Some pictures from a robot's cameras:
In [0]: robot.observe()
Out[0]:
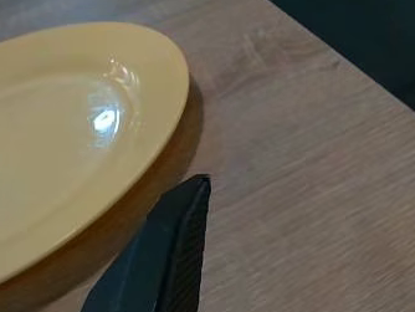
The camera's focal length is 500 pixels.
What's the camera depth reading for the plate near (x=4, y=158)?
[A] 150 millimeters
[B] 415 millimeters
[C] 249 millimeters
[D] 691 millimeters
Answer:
C
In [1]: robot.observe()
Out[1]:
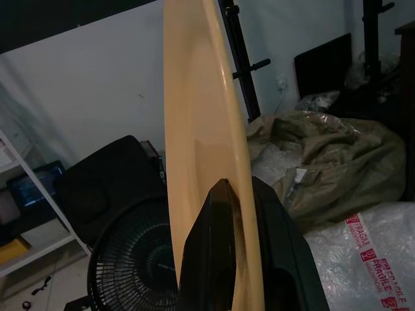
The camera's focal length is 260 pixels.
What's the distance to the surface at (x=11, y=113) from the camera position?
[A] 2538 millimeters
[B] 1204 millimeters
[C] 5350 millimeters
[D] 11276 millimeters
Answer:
B
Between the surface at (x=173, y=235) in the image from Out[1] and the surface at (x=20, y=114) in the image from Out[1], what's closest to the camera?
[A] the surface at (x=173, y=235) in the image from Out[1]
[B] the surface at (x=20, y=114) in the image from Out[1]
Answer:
A
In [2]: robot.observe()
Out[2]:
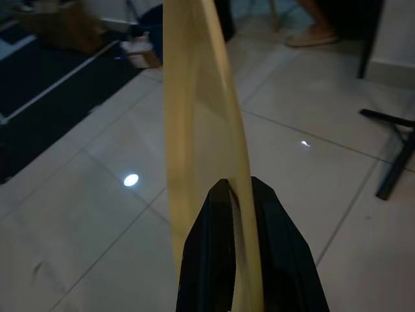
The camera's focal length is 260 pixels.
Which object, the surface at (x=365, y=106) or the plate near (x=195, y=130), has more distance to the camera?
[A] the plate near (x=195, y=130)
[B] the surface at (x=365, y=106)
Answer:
B
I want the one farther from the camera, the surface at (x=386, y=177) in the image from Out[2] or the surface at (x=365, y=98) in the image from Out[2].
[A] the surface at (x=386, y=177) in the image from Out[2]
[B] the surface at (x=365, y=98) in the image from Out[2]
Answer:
B
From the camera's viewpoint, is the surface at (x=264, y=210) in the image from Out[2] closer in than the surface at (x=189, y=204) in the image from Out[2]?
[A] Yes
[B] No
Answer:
A
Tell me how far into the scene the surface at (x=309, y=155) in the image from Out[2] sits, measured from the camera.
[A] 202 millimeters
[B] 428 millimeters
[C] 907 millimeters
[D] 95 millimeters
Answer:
C
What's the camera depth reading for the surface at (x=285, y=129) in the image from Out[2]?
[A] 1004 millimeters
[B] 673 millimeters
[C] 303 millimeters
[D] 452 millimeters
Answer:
A
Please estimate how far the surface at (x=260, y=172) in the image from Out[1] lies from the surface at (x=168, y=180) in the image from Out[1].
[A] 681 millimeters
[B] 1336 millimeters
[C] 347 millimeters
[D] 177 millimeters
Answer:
A
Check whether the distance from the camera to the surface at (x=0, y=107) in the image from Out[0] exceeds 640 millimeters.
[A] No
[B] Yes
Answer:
A
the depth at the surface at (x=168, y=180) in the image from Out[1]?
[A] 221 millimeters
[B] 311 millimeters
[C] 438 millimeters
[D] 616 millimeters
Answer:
A
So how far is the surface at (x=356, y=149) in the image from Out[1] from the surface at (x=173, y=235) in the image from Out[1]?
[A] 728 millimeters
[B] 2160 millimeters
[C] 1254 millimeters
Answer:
A
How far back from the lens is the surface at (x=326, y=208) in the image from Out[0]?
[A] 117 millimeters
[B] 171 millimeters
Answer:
B
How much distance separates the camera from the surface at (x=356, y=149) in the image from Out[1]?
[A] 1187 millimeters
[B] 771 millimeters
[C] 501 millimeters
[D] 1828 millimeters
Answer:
B
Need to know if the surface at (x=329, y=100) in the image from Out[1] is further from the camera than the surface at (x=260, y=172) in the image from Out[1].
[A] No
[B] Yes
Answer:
B
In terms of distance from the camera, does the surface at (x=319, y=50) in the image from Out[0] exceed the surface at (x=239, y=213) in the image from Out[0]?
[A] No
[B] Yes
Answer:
B
